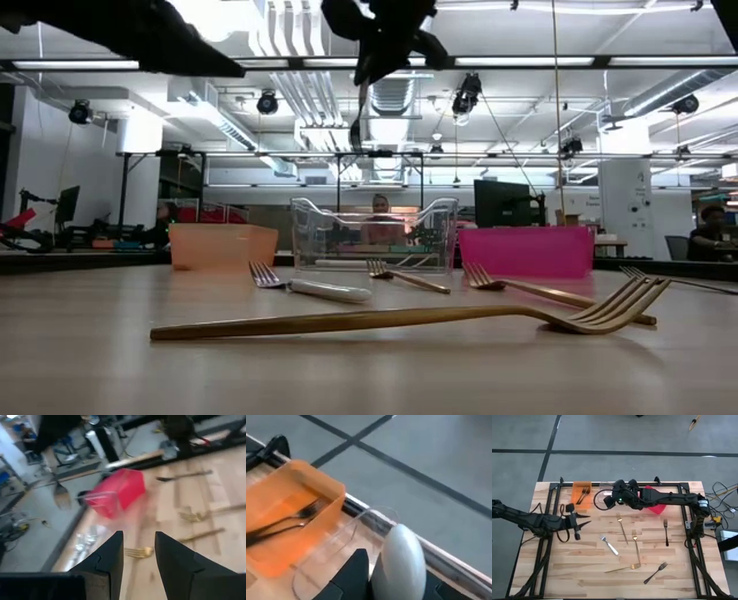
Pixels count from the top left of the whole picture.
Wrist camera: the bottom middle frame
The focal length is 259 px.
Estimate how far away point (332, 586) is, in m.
0.073
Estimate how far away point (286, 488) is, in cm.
48.8
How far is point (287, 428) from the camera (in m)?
2.055
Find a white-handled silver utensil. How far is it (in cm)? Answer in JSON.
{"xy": [399, 568], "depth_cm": 7.2}
